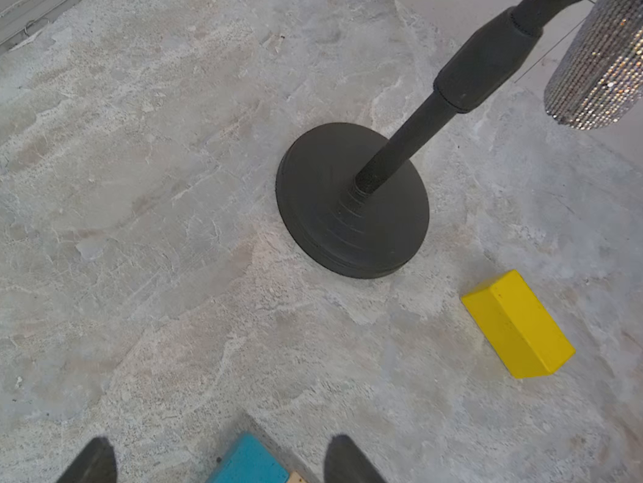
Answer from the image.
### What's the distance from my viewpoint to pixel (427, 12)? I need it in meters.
0.432 m

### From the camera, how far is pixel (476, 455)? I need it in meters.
0.280 m

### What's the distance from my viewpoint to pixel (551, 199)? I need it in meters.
0.388 m

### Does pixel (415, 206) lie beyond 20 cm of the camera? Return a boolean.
true

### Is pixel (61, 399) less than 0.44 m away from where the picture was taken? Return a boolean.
true

